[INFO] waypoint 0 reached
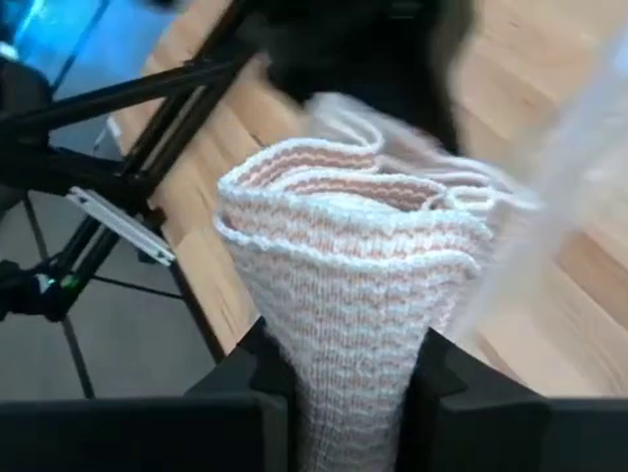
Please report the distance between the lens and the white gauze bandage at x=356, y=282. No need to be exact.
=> 7 centimetres
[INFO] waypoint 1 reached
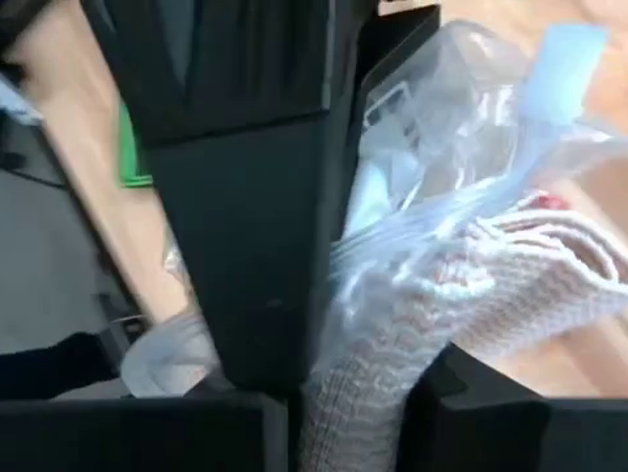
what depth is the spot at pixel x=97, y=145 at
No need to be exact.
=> 50 centimetres
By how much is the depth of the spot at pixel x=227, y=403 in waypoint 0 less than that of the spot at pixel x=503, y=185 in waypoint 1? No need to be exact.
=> 6 centimetres
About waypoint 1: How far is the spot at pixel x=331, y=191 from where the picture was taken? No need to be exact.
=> 6 centimetres
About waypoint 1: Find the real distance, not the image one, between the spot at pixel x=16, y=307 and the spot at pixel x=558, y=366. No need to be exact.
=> 178 centimetres
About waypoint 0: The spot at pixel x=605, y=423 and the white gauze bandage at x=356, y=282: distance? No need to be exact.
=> 4 centimetres
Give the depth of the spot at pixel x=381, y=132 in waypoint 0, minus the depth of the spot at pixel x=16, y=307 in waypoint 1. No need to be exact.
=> -142 centimetres
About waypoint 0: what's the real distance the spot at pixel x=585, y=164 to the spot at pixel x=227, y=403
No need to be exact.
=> 36 centimetres
